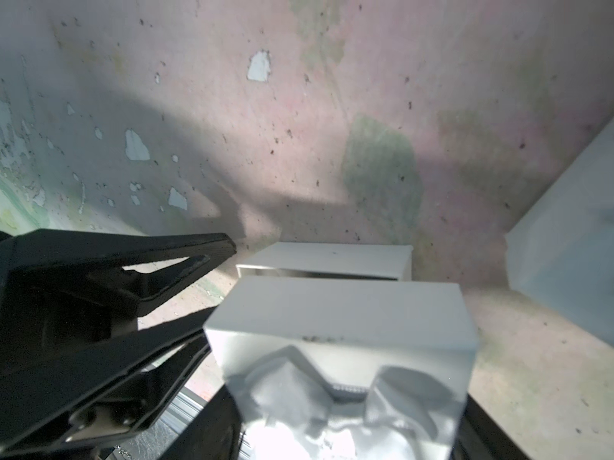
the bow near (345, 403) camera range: 0.07 meters
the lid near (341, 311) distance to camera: 0.07 meters
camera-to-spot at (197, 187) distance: 0.16 meters
